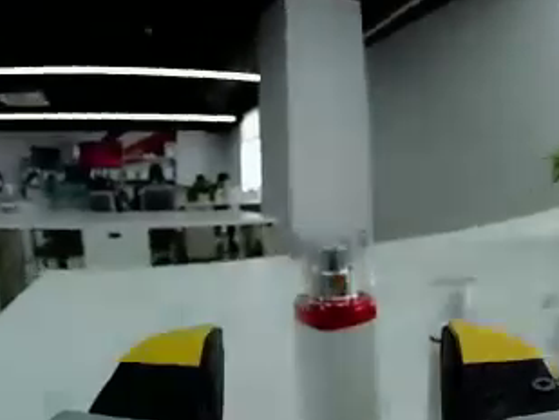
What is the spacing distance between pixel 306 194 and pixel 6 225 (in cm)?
209.2

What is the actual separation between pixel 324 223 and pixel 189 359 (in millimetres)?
2799

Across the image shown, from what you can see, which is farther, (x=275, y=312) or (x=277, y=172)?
(x=277, y=172)

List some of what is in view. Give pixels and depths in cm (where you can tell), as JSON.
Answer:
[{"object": "white pillar", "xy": [313, 116], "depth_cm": 281.9}, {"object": "white table", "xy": [87, 348], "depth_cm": 41.2}, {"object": "clear cap", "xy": [335, 265]}]

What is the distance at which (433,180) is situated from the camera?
323.4cm

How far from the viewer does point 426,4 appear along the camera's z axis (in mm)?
3011

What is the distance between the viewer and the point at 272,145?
119.59 inches

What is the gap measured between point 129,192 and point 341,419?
429.4 centimetres

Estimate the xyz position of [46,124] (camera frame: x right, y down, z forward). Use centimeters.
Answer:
(-335.0, -107.0, 463.2)

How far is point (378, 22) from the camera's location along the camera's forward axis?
350.0 centimetres

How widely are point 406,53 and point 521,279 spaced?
3408 millimetres

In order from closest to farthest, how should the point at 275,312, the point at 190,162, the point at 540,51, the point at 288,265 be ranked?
the point at 275,312
the point at 288,265
the point at 540,51
the point at 190,162

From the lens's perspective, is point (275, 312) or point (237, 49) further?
point (237, 49)

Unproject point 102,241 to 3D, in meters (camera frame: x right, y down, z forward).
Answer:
(-1.013, 0.207, 2.031)

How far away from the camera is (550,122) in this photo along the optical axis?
205.9 cm

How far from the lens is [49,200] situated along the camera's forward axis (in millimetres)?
4000

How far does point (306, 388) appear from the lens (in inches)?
7.78

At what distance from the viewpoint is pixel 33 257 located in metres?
2.56
